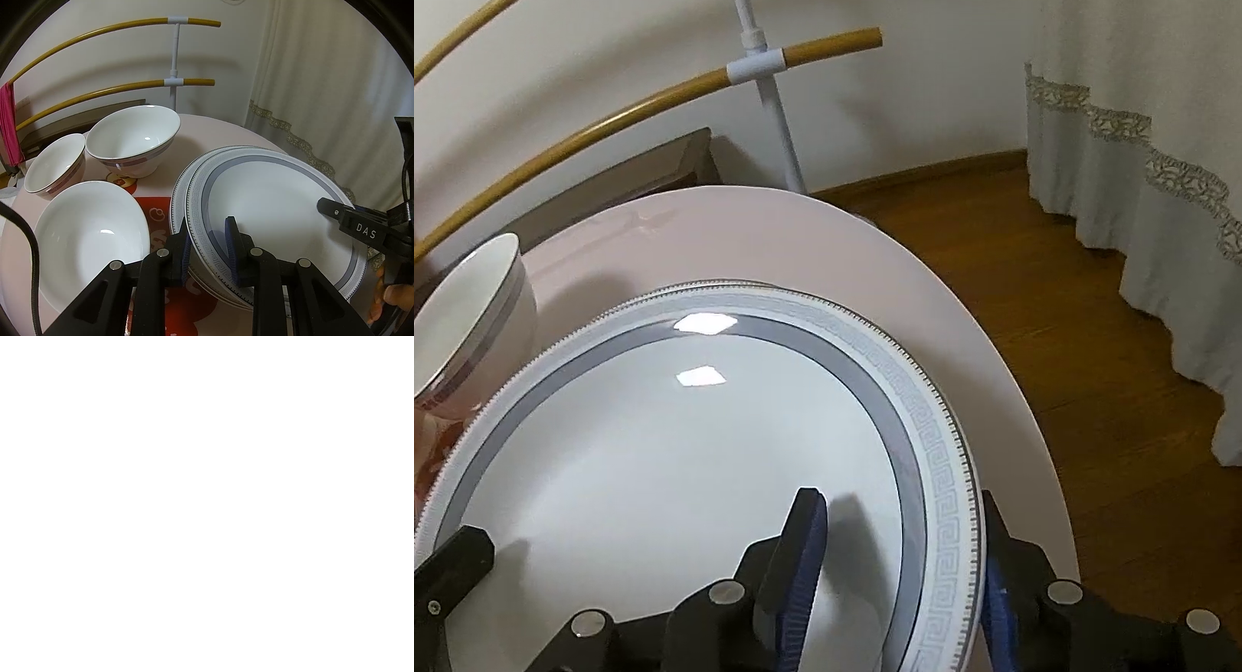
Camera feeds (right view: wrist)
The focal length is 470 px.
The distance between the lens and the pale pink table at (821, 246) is 23.9 cm.
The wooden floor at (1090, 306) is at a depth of 96.6 cm.
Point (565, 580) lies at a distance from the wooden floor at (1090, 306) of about 109.6 cm.
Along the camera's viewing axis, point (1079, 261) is 106.6 cm out.
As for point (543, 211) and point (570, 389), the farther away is point (543, 211).
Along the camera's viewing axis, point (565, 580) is 13.8 cm out.
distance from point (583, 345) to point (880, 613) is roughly 15.7 cm
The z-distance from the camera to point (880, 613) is 9.8 cm.
